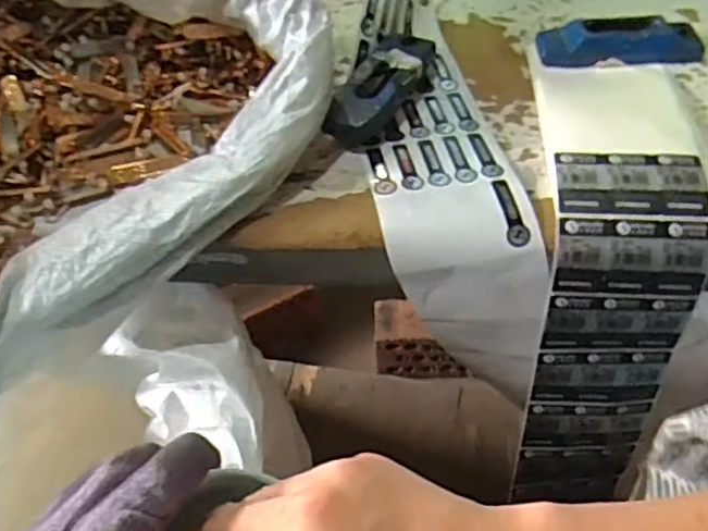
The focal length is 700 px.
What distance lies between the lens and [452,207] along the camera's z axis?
0.467 meters

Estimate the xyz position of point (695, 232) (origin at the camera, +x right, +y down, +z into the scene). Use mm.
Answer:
(222, -22, 444)

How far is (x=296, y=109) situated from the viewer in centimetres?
47.7

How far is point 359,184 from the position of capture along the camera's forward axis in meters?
0.490

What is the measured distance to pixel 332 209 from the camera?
1.563 ft

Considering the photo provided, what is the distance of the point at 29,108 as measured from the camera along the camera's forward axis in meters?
0.525

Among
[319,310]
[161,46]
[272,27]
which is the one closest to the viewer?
[272,27]

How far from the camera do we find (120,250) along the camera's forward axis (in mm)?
446

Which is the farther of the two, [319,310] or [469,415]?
[319,310]

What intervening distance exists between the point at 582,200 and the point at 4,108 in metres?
0.412

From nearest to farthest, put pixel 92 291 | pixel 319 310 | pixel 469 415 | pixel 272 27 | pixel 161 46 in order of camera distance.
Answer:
pixel 92 291, pixel 272 27, pixel 161 46, pixel 469 415, pixel 319 310

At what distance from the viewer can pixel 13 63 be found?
546mm

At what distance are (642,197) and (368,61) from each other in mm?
239

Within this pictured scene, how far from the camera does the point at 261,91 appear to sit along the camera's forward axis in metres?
0.483

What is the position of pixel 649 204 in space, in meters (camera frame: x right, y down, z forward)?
(0.194, -0.040, 0.449)

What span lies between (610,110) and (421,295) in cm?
20.1

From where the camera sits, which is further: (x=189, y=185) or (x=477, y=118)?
(x=477, y=118)

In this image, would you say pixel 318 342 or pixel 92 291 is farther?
pixel 318 342

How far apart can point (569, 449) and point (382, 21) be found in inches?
15.46

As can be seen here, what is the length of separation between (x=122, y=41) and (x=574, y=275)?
0.397 meters

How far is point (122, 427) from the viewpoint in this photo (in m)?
0.651

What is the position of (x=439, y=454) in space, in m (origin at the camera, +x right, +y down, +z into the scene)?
(0.131, 0.288, 1.064)

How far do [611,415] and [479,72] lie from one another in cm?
30.2
